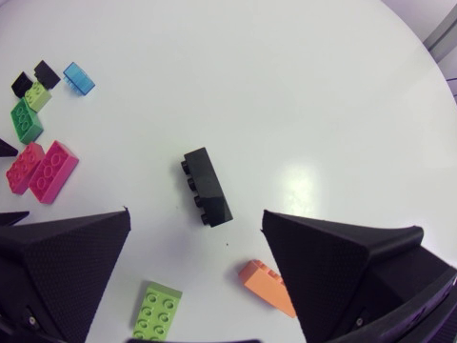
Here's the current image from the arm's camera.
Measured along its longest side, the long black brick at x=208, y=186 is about 6.2 cm.
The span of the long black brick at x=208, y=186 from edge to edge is 2.2 cm.
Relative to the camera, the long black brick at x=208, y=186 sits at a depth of 17.1 cm.
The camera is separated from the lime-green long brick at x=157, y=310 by 15.8 cm.
